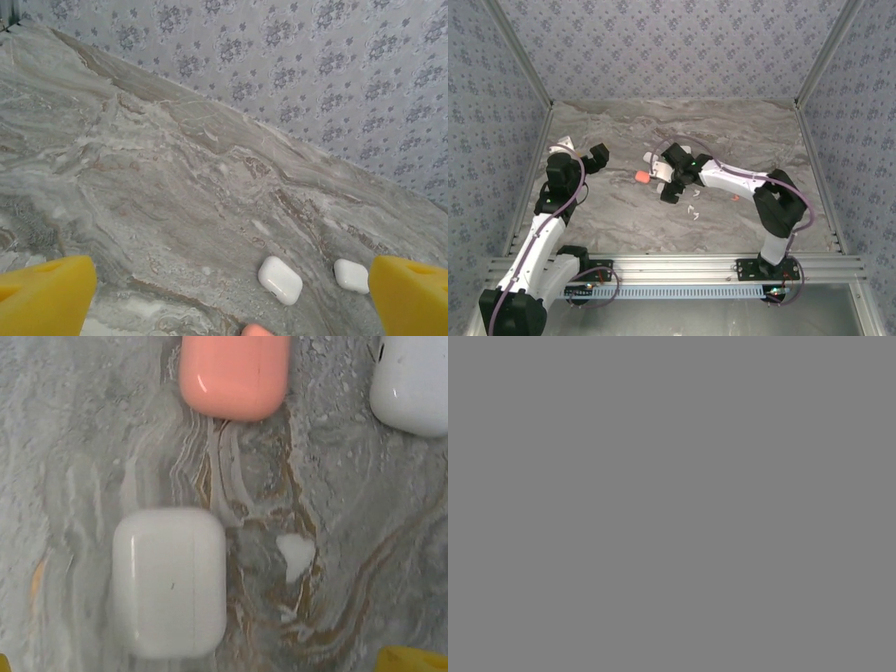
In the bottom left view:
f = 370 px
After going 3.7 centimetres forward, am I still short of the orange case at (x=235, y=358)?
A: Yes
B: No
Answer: A
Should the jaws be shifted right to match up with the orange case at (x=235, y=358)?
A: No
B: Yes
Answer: B
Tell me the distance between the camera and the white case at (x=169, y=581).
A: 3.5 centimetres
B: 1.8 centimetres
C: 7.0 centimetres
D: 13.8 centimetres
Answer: D
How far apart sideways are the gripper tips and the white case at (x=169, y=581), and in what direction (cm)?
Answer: left: 0.8 centimetres
